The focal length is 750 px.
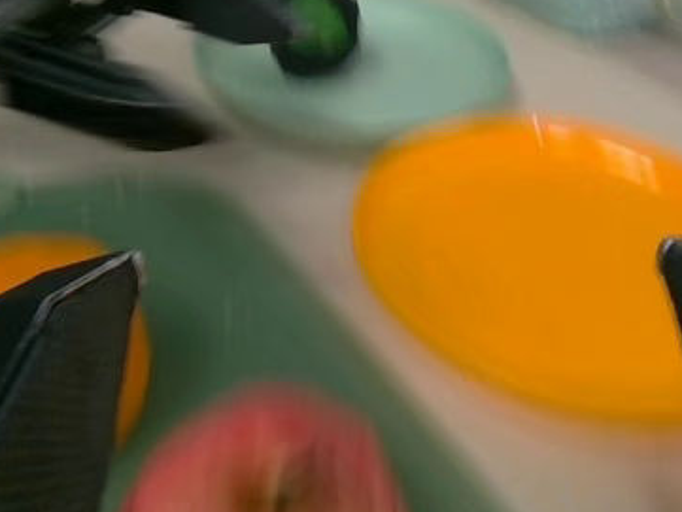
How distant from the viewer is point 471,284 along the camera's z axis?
1.051 ft

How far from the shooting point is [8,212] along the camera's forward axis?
0.327 metres

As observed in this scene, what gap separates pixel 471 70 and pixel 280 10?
18.0 cm

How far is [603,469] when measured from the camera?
25.7cm

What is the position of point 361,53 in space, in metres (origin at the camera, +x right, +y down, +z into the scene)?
(0.014, -0.133, 0.486)

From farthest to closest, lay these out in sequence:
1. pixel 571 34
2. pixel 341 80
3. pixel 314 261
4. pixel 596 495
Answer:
pixel 571 34 → pixel 341 80 → pixel 314 261 → pixel 596 495

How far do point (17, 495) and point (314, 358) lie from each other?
8.68 inches

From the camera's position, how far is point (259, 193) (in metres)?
0.363

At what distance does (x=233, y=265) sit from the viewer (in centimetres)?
31.9

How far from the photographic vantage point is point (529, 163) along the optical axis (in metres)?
0.392

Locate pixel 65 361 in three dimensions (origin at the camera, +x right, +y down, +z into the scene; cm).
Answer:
(-2.7, 1.0, 7.4)

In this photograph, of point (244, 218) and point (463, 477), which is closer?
point (463, 477)

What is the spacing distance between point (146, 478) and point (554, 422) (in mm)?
161

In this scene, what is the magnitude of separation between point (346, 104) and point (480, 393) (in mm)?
215

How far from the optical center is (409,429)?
262mm

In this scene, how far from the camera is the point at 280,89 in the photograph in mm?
442

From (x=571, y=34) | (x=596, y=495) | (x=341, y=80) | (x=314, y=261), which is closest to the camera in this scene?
(x=596, y=495)

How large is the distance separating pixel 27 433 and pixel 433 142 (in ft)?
1.117

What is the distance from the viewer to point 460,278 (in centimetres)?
32.3

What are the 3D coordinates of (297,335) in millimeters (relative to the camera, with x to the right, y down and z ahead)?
(-17, 30, 292)

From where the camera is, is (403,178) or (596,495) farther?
(403,178)

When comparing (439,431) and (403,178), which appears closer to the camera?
(439,431)

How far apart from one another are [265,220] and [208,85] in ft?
0.419
